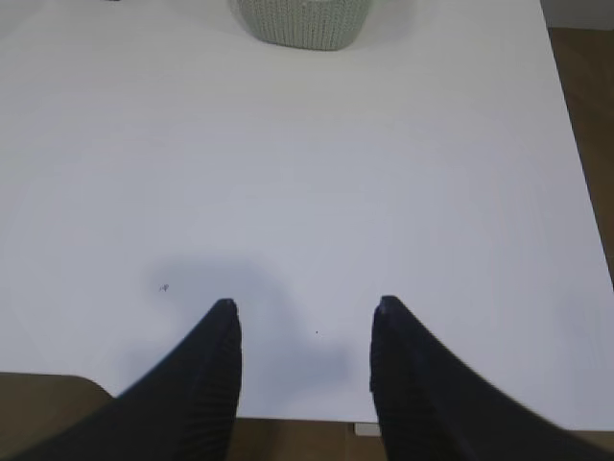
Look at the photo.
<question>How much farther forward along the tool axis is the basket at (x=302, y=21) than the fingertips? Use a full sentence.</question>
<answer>In the gripper's forward direction, the gap from the tips to the basket at (x=302, y=21) measures 40.6cm.</answer>
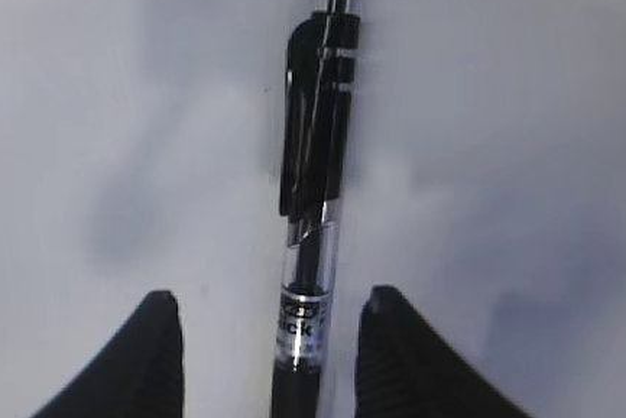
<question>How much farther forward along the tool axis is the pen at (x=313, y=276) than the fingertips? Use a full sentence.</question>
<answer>In the gripper's forward direction, the gap from the tips to the pen at (x=313, y=276) measures 4.2cm.</answer>
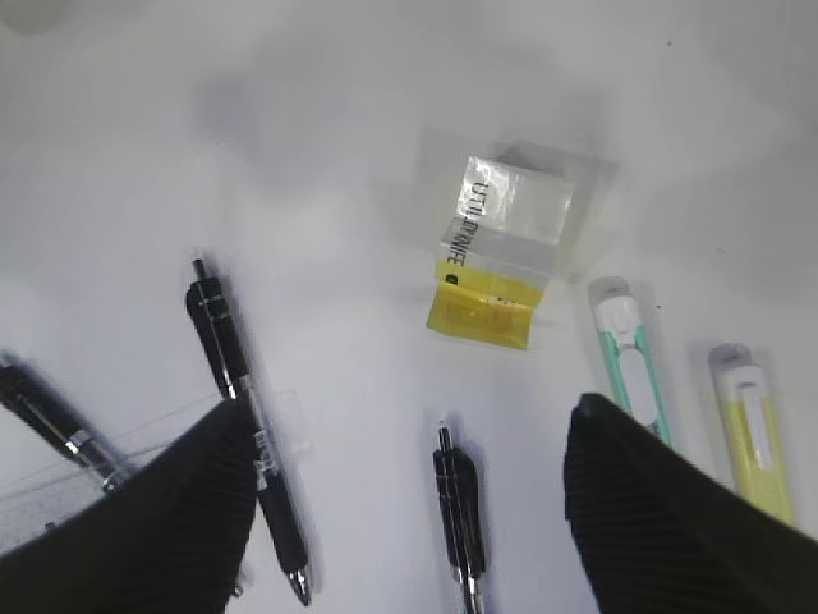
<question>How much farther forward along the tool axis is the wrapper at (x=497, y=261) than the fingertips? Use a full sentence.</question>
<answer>In the gripper's forward direction, the gap from the tips to the wrapper at (x=497, y=261) measures 9.4cm.</answer>
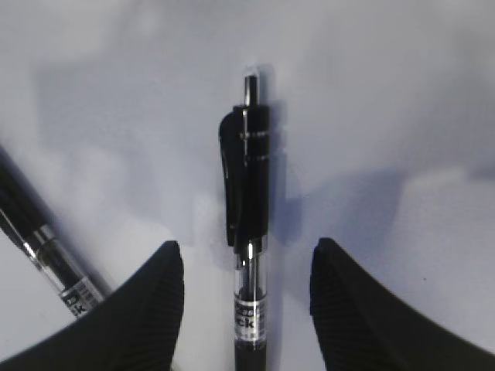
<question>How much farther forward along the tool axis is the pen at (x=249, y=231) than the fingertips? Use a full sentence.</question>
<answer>In the gripper's forward direction, the gap from the tips to the pen at (x=249, y=231) measures 0.5cm.</answer>
